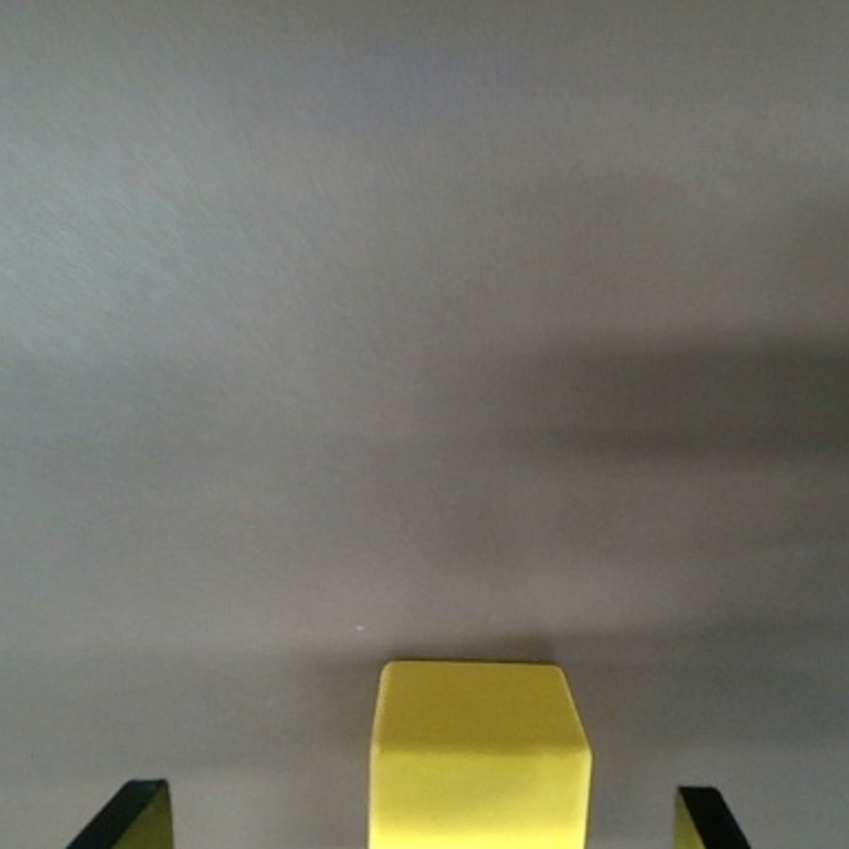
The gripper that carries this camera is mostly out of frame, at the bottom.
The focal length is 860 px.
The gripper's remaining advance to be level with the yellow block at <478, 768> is 3 centimeters.
